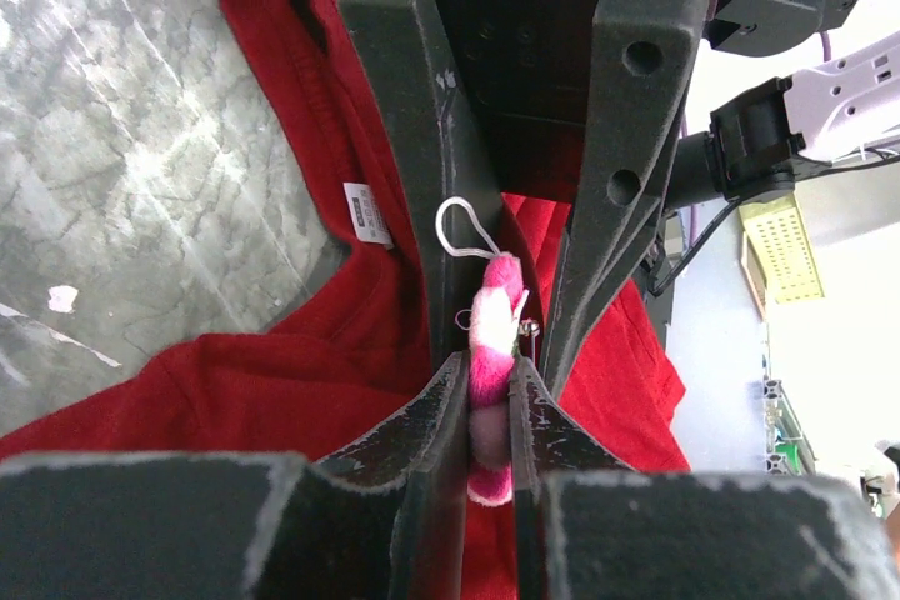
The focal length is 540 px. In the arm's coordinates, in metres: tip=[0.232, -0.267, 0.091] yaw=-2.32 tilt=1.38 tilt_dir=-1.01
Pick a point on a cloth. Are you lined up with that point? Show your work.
Cloth: pixel (290, 388)
Spot straight below the gripper: (370, 389)
Error right in the image ~ -0.025 m
Error up in the image ~ -0.004 m
Image right, in the arm's axes = (cos(yaw), sin(yaw)) = (cos(-2.32), sin(-2.32)) = (-0.681, -0.732)
Image up, in the arm's axes = (-sin(yaw), cos(yaw)) = (0.732, -0.681)
Move = error right * image right + error up * image up = -0.025 * (-0.681, -0.732) + (-0.004) * (0.732, -0.681) = (0.014, 0.021) m
New position = tip + move = (0.232, -0.267) + (0.014, 0.021) = (0.246, -0.246) m
Distance to move = sqrt(0.014**2 + 0.021**2) = 0.025 m
Lined up (within 0.02 m)? 0.025 >= 0.02, so no
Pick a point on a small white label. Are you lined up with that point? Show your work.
Small white label: pixel (371, 231)
Spot straight below the gripper: (370, 389)
Error right in the image ~ 0.006 m
Error up in the image ~ 0.067 m
Image right, in the arm's axes = (cos(yaw), sin(yaw)) = (cos(-2.32), sin(-2.32)) = (-0.681, -0.732)
Image up, in the arm's axes = (-sin(yaw), cos(yaw)) = (0.732, -0.681)
Move = error right * image right + error up * image up = 0.006 * (-0.681, -0.732) + 0.067 * (0.732, -0.681) = (0.045, -0.050) m
New position = tip + move = (0.232, -0.267) + (0.045, -0.050) = (0.277, -0.317) m
Distance to move = sqrt(0.045**2 + (-0.050)**2) = 0.067 m
Lined up (within 0.02 m)? 0.067 >= 0.02, so no
